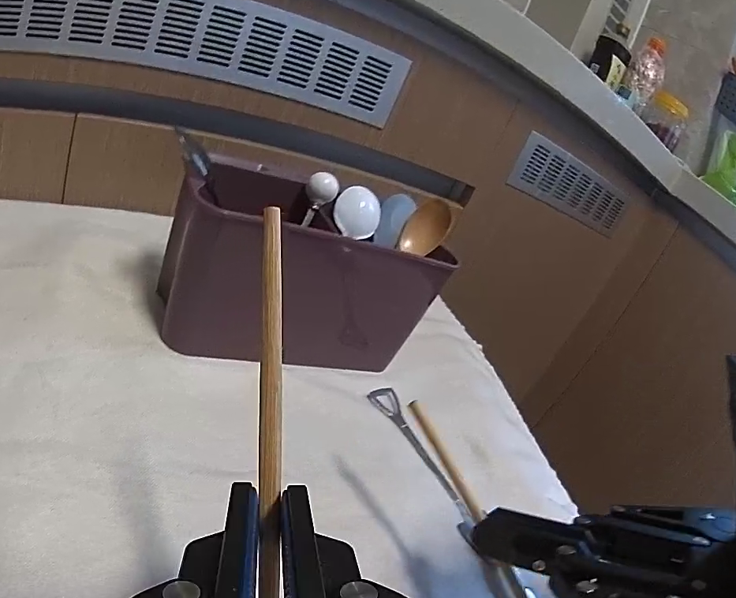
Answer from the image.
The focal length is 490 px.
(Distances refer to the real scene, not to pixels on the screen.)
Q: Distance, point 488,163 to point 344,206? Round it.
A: I get 29 cm.
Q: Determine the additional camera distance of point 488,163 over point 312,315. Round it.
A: Looks like 26 cm.
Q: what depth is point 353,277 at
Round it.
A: About 30 cm.
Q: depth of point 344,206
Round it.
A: Around 34 cm.
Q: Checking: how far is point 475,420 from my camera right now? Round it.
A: That's 37 cm.
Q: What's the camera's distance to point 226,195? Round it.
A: Looks like 31 cm.
